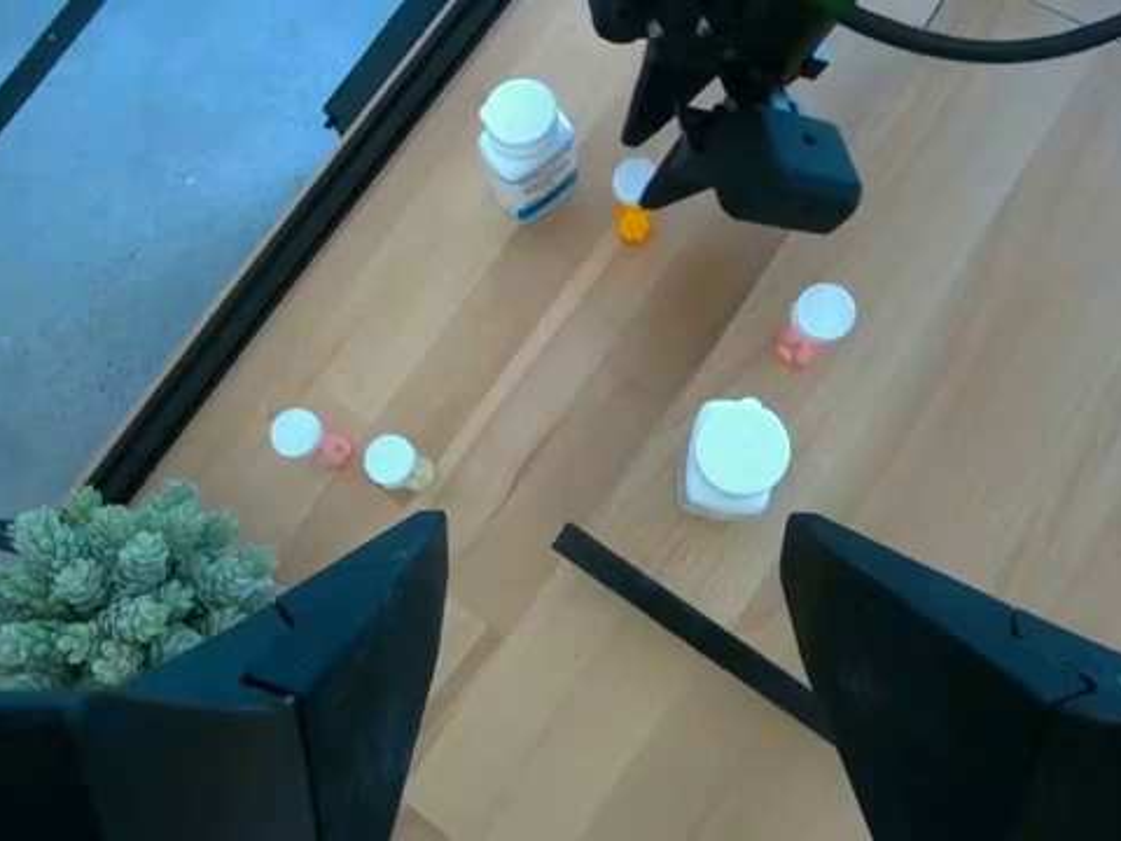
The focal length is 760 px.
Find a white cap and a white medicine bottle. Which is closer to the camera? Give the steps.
White cap: at (741, 452), depth ≈ 31.5 cm
White medicine bottle: at (528, 143), depth ≈ 40.3 cm
Compare the depths: 31.5 < 40.3
Closer to the camera: white cap
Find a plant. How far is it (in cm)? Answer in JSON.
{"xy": [124, 582], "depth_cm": 33.2}
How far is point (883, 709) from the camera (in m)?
0.078
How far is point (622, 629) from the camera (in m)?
0.431
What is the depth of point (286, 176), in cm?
142.2
